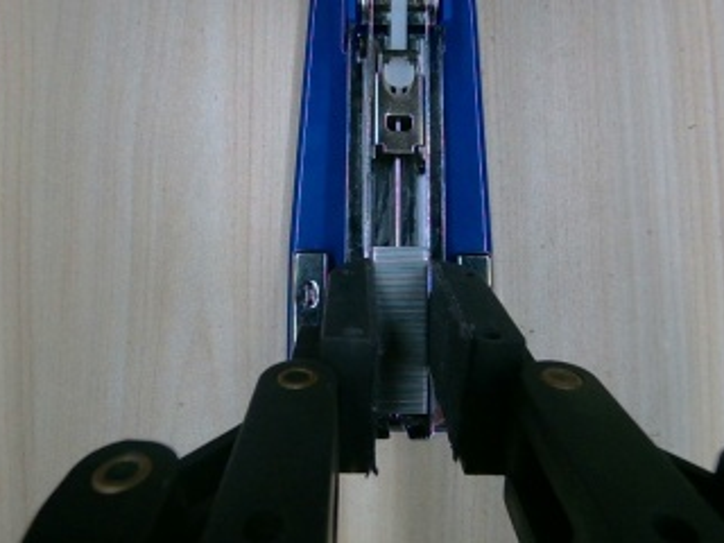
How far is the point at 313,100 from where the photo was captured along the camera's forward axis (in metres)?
0.139

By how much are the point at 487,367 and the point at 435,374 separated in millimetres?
19

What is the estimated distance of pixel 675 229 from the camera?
5.88 inches

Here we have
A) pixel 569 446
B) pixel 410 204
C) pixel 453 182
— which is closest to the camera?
pixel 569 446

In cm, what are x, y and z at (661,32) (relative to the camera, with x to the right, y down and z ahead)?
(9.4, -7.5, 15.3)

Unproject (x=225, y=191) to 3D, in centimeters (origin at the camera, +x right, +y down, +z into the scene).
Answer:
(-4.1, -2.4, 14.8)

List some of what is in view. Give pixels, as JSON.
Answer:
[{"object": "magazine channel", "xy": [399, 193]}]

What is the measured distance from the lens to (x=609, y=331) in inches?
5.79

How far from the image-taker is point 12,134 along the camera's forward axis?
14.9 cm

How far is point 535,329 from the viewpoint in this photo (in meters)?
0.147

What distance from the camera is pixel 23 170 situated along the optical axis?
0.149m

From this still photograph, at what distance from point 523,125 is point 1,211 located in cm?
16.1

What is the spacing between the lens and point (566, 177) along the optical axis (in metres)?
0.150

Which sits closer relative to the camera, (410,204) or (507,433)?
(507,433)

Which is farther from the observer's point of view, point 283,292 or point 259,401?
point 283,292

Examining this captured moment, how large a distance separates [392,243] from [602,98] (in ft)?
0.313

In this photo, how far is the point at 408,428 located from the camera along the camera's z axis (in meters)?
0.100

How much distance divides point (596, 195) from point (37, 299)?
17.2 cm
